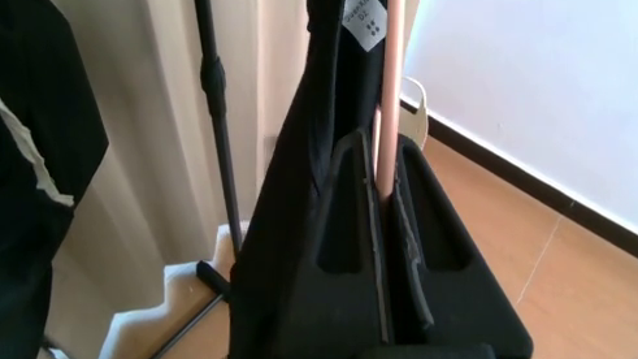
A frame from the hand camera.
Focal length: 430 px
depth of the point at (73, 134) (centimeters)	52.9
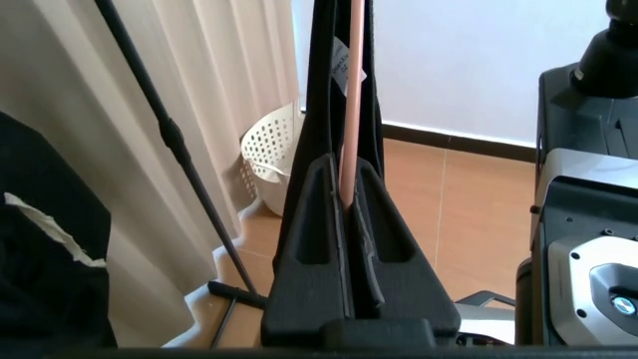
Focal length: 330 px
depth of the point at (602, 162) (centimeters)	39.1
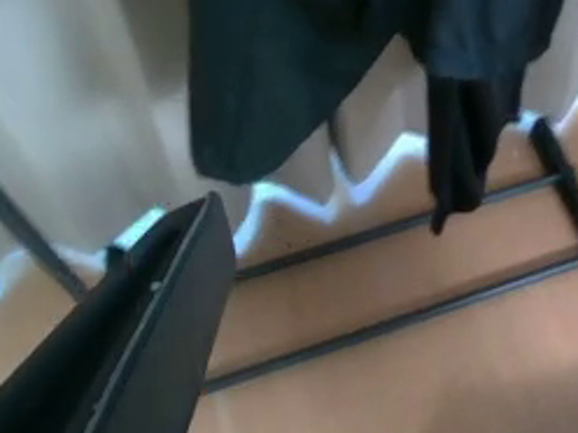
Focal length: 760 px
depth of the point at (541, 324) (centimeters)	118.4
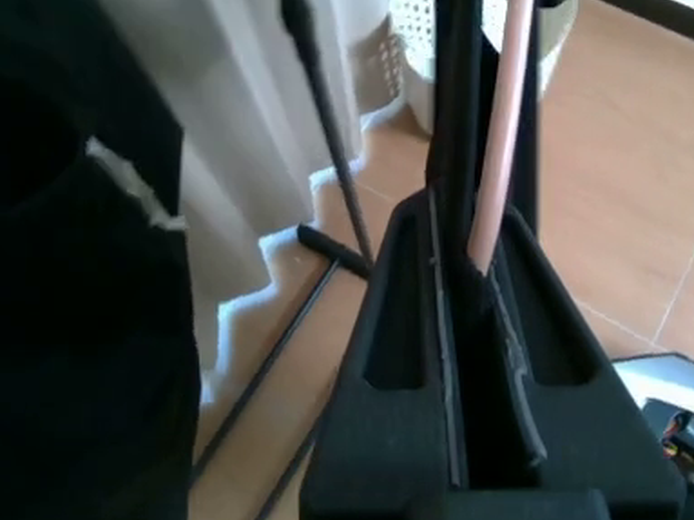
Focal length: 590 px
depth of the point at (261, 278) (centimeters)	136.1
